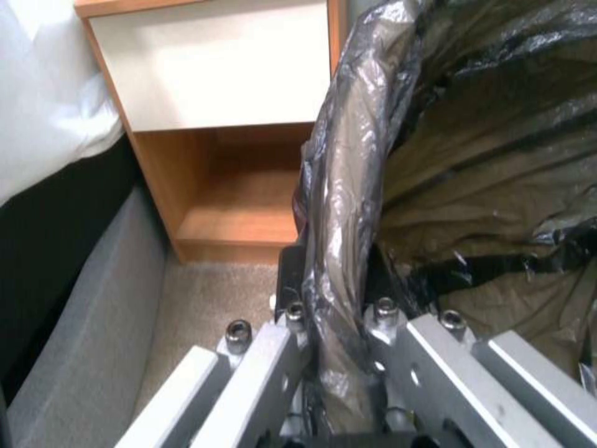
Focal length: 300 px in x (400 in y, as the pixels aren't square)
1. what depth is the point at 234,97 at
Around 48.3 centimeters.
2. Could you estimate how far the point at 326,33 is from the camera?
Around 41.2 centimeters.
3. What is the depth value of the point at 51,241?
Around 42.4 centimeters.
